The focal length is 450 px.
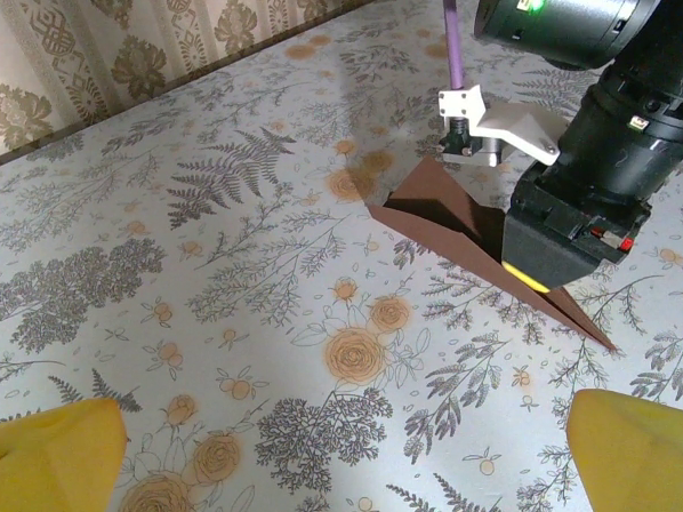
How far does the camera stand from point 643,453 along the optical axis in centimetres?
7.2

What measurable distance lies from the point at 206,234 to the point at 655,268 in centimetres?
36.2

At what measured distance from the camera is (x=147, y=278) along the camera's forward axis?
346 millimetres

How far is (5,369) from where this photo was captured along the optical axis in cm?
29.7

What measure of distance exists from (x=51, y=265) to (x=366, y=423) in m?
0.280

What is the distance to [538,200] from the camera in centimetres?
23.7

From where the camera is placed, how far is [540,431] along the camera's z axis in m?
0.270

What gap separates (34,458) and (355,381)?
0.234 m

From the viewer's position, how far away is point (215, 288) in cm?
33.9

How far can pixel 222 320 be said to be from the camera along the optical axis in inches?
12.65

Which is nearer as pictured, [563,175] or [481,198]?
[563,175]

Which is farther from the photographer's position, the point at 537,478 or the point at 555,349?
the point at 555,349

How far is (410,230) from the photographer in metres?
0.363

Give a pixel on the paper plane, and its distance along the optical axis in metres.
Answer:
(441, 202), 0.351 metres

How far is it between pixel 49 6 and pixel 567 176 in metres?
0.486

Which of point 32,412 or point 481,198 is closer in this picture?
point 32,412

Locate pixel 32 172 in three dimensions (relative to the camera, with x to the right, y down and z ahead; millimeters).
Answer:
(-305, -83, 430)

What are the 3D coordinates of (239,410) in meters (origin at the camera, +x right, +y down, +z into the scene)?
(-0.065, 0.097, 0.279)
